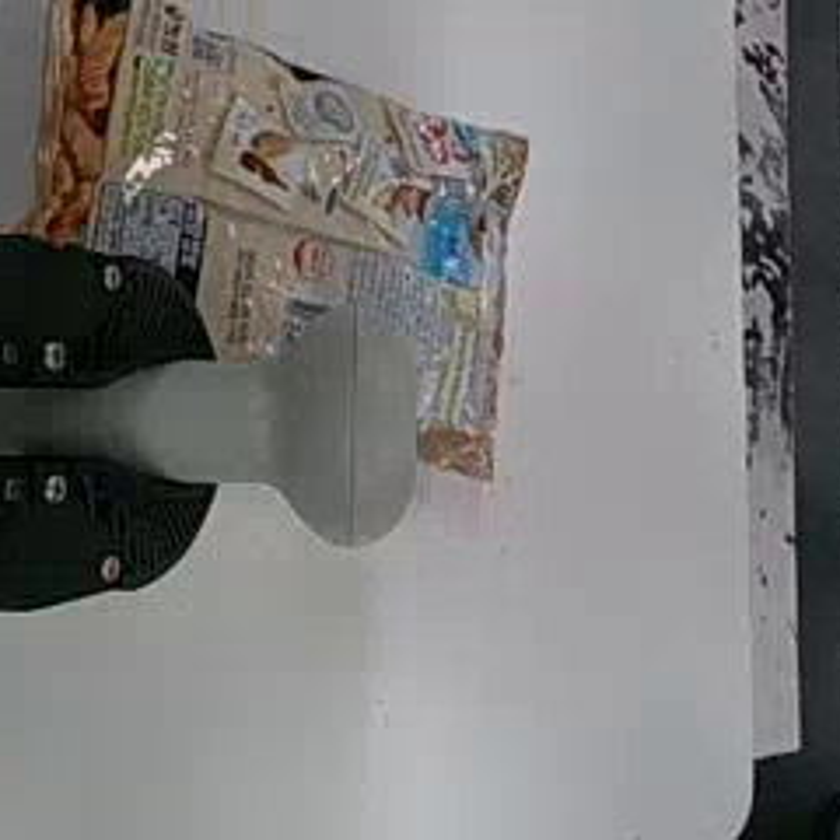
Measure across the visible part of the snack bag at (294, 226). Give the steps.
True size ≈ 19.5 cm
Opposite edges: (42, 124), (502, 311)
Size in the image = √((502 − 42)² + (311 − 124)²) = 497 px
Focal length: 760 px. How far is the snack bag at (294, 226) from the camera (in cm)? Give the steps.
Distance from the camera = focal length × true size ÷ size in the image = 760 × 19.5 ÷ 497 = 29.8 cm
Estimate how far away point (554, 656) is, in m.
0.401
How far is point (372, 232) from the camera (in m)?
0.300
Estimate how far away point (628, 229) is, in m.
0.475
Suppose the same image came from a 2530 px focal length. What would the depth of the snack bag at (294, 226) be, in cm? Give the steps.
Distance from the camera = focal length × true size ÷ size in the image = 2530 × 19.5 ÷ 497 = 99.3 cm
